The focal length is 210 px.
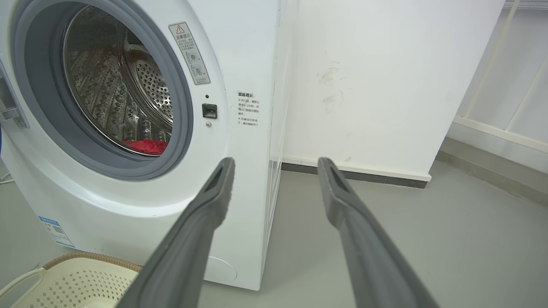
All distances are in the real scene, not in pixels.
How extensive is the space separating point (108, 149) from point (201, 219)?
1.787 feet

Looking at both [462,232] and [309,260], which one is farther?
[462,232]

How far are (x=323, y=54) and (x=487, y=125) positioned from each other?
3.786ft

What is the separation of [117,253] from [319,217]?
0.639 metres

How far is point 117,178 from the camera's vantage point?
432mm

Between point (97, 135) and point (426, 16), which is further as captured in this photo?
point (426, 16)

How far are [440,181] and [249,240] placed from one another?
1095mm

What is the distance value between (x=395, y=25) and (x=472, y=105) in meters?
0.929

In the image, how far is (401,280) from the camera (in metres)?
0.057

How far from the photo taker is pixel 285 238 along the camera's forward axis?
2.320 ft

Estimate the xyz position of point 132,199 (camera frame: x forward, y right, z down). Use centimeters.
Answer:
(45.8, -30.8, 10.7)

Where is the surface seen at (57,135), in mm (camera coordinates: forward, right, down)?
(406, -431, -31)

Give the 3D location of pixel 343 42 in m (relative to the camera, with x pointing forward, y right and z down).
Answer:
(0.772, 0.261, -0.398)

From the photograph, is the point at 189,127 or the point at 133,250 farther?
the point at 133,250

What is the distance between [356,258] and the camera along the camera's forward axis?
0.224ft

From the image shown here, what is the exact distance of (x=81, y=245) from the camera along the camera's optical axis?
56.0 centimetres

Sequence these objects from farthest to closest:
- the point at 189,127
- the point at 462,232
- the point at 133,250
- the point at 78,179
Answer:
the point at 462,232 → the point at 133,250 → the point at 78,179 → the point at 189,127

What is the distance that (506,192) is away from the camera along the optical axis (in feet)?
3.287

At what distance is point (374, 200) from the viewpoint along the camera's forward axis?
35.49 inches

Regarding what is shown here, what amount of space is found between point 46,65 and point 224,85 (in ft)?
1.263

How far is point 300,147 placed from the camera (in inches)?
39.41

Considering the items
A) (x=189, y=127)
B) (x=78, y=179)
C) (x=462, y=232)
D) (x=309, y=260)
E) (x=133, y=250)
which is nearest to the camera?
(x=189, y=127)

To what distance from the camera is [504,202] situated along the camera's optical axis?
92.6cm
